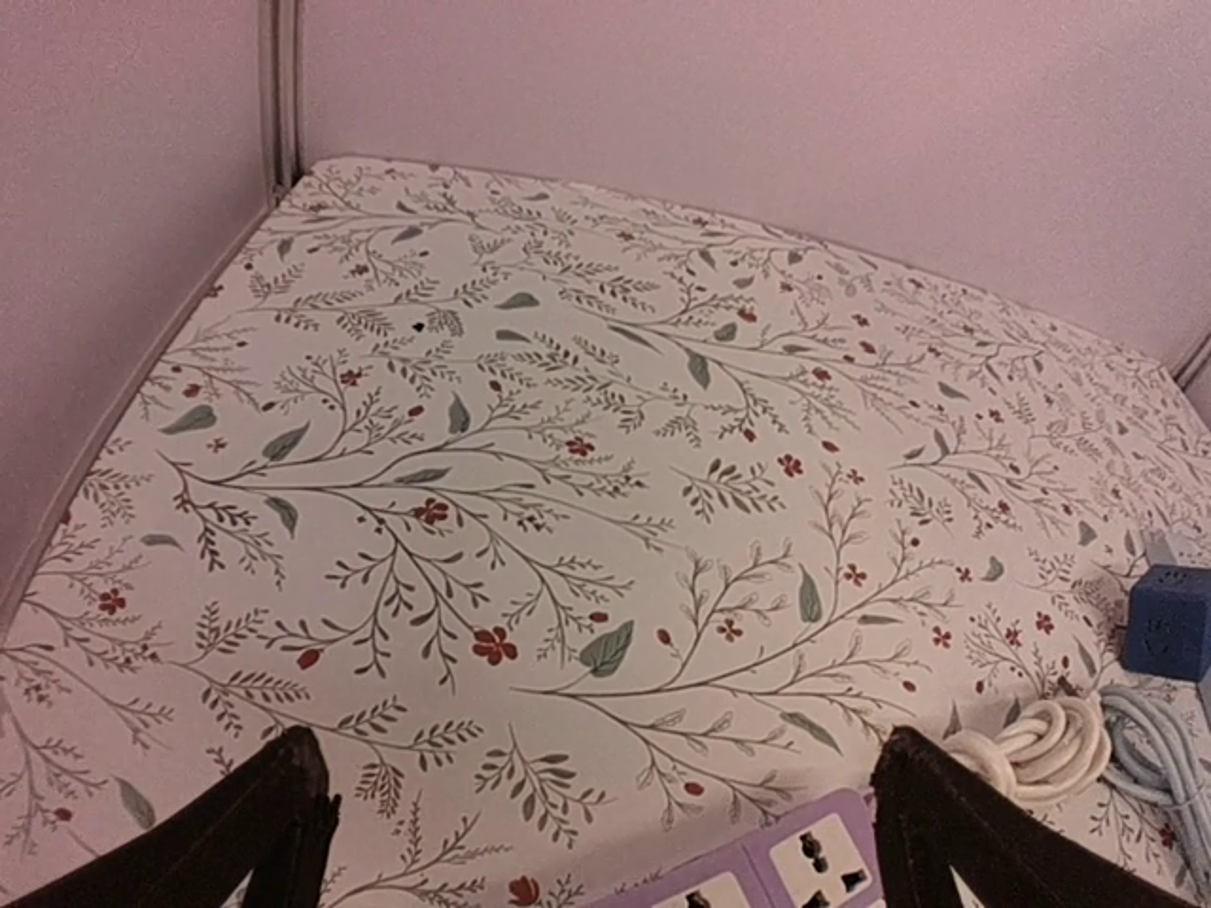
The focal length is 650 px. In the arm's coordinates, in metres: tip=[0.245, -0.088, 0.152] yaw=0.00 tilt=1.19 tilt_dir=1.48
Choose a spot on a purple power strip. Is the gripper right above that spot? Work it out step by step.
Purple power strip: at (759, 871)
Spot straight below the gripper: (515, 863)
Error right in the image ≈ 0.083 m
Error up in the image ≈ -0.006 m
Image right, in the arm's axes = (cos(yaw), sin(yaw)) = (cos(0.00), sin(0.00)) = (1.000, 0.000)
Image up, in the arm's axes = (-sin(yaw), cos(yaw)) = (0.000, 1.000)
Move = error right * image right + error up * image up = 0.083 * (1.000, 0.000) + (-0.006) * (0.000, 1.000) = (0.083, -0.006) m
Goal = tip + move = (0.245, -0.088) + (0.083, -0.006) = (0.328, -0.094) m
Distance to move = sqrt(0.083^2 + (-0.006)^2) = 0.083 m
Lined up (within 0.02 m)? 0.083 >= 0.02, so no
